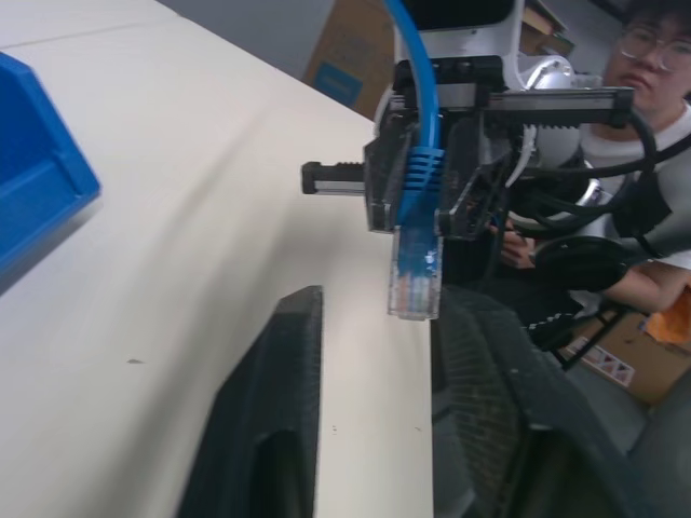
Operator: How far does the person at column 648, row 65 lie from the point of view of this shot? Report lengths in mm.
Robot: 765 mm.
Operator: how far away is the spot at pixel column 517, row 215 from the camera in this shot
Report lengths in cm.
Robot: 31.8 cm.
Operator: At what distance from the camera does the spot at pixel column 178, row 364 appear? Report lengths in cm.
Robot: 21.3 cm.
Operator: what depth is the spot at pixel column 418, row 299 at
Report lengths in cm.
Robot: 10.5 cm.
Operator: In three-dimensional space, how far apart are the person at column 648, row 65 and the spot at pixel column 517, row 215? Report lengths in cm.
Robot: 69.6 cm.
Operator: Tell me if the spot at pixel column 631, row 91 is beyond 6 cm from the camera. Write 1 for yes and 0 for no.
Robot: 1
